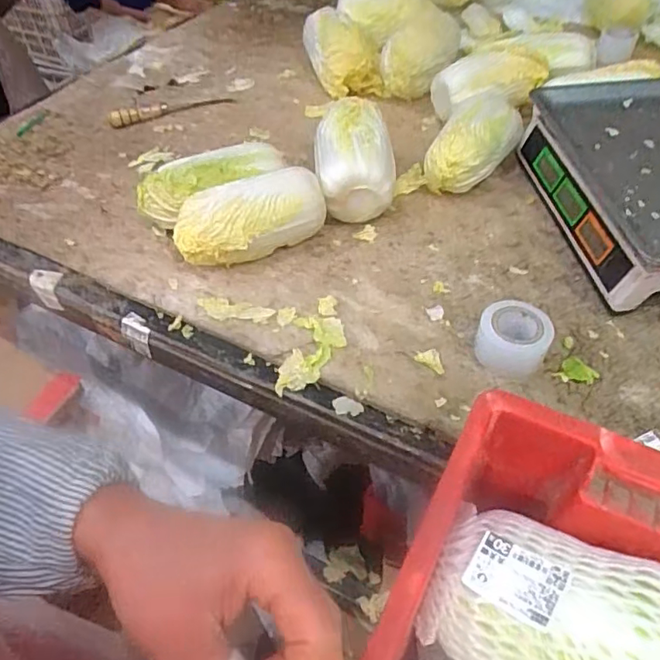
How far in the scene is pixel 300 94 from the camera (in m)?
0.952

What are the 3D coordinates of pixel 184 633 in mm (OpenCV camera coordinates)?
(-62, 130, 237)

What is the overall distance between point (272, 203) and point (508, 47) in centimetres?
47.5

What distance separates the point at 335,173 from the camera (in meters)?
0.683

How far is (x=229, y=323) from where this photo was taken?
608 mm

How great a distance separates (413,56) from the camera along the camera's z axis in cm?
83.7

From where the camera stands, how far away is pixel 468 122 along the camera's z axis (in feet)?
2.387

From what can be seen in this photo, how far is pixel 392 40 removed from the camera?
861mm

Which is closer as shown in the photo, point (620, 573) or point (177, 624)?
point (177, 624)

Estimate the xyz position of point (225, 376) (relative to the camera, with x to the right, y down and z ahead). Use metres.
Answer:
(-0.113, 0.049, 0.594)

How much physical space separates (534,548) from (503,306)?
0.834 feet

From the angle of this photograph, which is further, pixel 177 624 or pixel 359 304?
pixel 359 304

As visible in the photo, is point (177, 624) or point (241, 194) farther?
point (241, 194)

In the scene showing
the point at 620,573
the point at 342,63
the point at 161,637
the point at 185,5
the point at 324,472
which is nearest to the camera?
the point at 161,637

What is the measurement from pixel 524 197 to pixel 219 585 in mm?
655

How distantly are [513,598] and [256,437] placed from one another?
0.748 m

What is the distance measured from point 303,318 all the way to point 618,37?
2.976 feet

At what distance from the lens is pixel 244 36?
3.624 ft

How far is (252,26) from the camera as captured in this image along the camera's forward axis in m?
1.047

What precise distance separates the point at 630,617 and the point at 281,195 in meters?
0.504

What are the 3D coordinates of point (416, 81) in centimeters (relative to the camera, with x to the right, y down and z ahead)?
(13.7, -39.3, 87.8)

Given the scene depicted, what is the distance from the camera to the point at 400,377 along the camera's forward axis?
0.552 meters

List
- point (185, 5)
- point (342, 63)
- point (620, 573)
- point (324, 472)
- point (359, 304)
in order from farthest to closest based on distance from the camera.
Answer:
point (324, 472) > point (185, 5) > point (342, 63) > point (359, 304) > point (620, 573)
